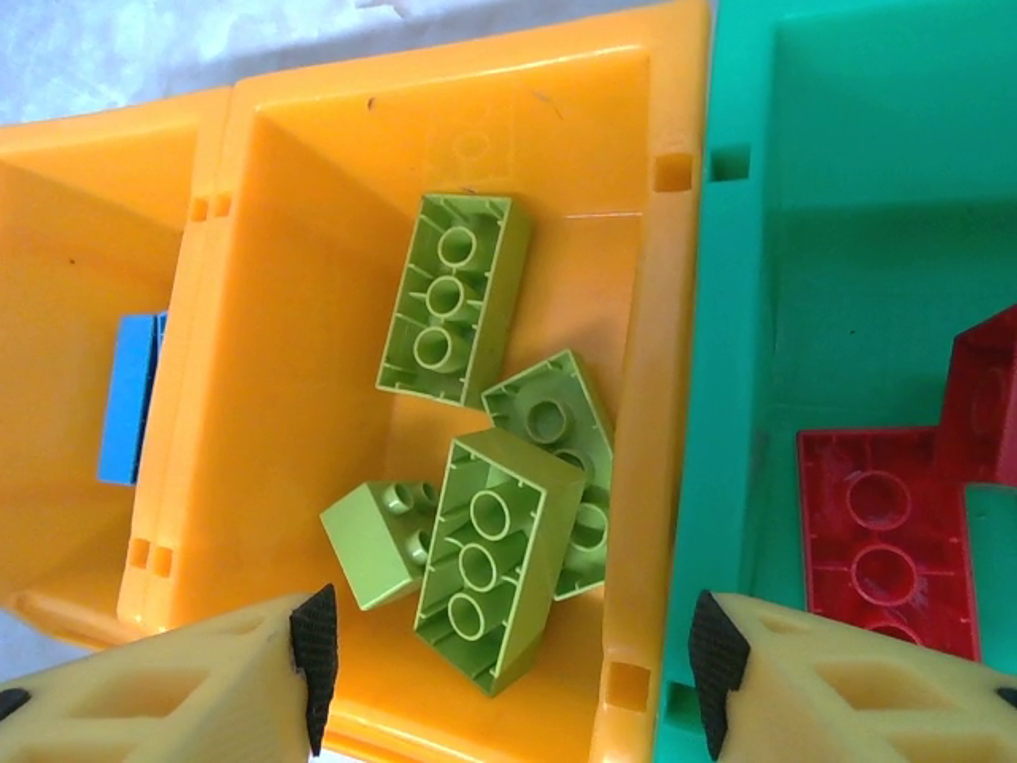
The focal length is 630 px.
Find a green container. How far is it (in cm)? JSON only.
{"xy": [860, 207], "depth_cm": 16.4}
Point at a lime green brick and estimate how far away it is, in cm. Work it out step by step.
Pixel: (510, 496)
Opposite edges: (461, 669), (524, 442)
Size in the image = sqrt((524 - 461)**2 + (669 - 442)**2) = 236 px
Physical size ~ 6.5 cm
Distance from the camera = focal length * physical size / size in the image = 630 * 6.5 / 236 = 17.4 cm
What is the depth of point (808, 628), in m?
0.08
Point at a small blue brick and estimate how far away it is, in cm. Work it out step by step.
Pixel: (135, 337)
Opposite edges: (117, 482), (141, 315)
Size in the image = sqrt((141 - 117)**2 + (482 - 315)**2) = 169 px
Physical size ~ 6.3 cm
Distance from the camera = focal length * physical size / size in the image = 630 * 6.3 / 169 = 23.5 cm
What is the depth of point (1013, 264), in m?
0.15
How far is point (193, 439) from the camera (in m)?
0.15
